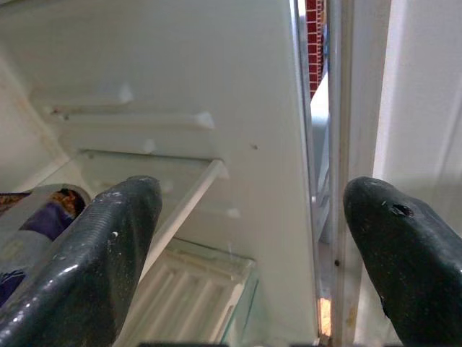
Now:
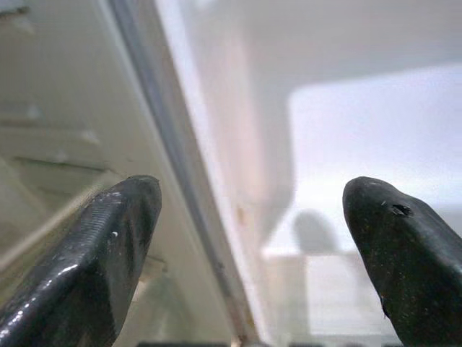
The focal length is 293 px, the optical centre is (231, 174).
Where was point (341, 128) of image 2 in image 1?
out of view
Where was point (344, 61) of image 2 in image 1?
out of view
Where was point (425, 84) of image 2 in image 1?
out of view
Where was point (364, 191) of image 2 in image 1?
on the gripper
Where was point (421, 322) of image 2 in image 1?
on the gripper
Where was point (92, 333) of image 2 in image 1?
on the gripper
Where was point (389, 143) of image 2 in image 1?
out of view
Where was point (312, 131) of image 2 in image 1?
out of view
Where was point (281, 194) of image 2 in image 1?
out of view
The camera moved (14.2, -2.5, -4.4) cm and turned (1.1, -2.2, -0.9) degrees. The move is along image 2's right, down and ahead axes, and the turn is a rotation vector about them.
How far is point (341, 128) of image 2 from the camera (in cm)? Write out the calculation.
Match in image 1: out of view, so can't triangulate
Depth ~ 21.4 cm
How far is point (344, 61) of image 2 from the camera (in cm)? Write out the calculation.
Match in image 1: out of view, so can't triangulate
Depth ~ 18.4 cm
